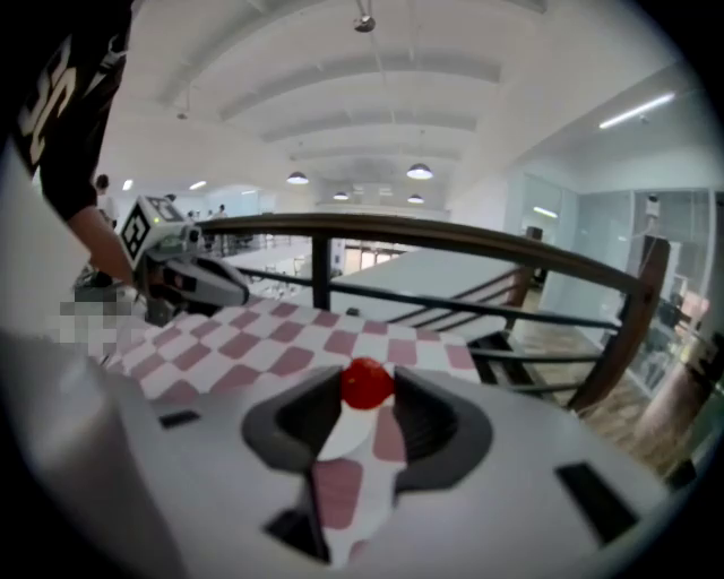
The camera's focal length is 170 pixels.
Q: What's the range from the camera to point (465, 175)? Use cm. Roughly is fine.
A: about 379 centimetres
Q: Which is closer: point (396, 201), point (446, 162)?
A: point (446, 162)
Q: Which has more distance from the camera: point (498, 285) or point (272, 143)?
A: point (272, 143)
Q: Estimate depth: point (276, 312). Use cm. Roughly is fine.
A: about 49 centimetres
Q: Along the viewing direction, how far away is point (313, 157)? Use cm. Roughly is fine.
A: about 501 centimetres
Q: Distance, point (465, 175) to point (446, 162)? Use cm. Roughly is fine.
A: about 108 centimetres
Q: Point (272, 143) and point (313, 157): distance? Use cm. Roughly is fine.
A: about 150 centimetres
